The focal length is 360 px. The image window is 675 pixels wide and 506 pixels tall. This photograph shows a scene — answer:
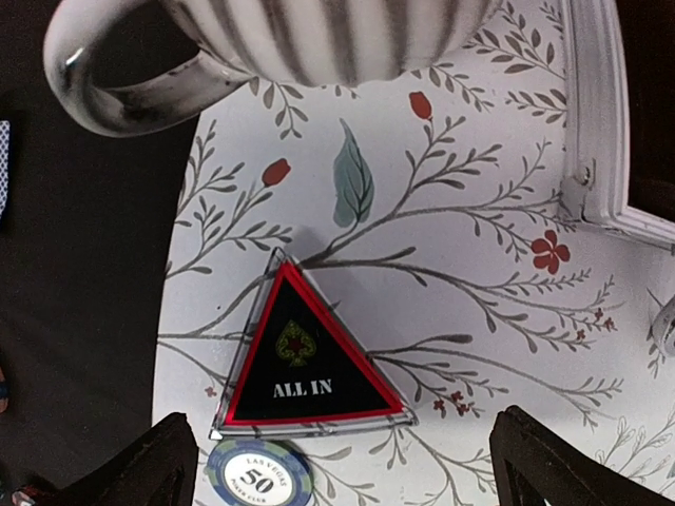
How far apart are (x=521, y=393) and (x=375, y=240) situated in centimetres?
7.3

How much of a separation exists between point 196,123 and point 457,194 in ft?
0.28

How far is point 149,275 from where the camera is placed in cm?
11.0

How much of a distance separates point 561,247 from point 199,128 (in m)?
0.13

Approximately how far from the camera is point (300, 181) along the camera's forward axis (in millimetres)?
107

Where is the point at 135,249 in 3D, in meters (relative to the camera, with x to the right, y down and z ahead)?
(-0.070, 0.000, 0.110)

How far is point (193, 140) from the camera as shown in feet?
0.35

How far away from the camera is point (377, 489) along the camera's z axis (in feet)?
0.36

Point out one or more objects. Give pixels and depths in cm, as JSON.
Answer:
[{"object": "marker", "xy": [306, 365], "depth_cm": 10.5}, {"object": "chip", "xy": [261, 477], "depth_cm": 11.0}]

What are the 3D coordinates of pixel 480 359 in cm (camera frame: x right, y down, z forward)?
(4.5, 3.5, 10.6)

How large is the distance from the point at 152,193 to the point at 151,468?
0.278 feet

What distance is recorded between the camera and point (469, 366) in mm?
106

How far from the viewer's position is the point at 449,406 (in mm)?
107

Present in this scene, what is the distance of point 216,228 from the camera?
10.9cm

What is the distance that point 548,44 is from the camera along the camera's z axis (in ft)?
0.33

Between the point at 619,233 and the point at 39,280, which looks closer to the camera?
the point at 619,233
